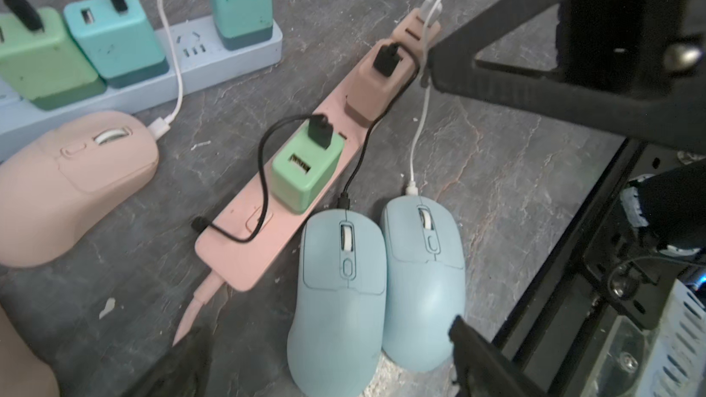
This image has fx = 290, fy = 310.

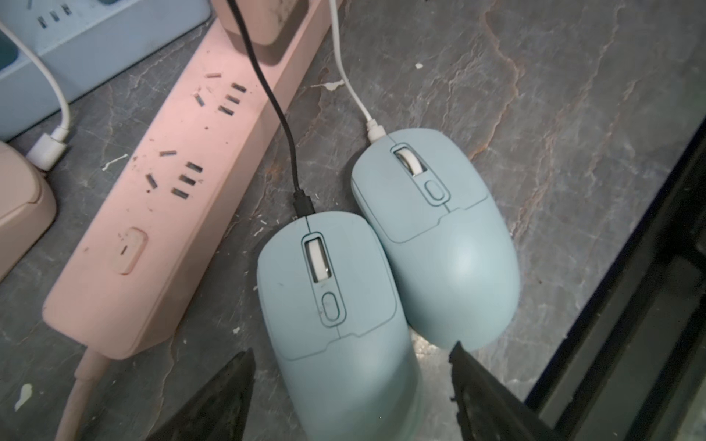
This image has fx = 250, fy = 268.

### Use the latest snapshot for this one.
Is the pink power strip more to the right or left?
left

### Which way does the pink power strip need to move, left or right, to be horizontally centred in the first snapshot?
right

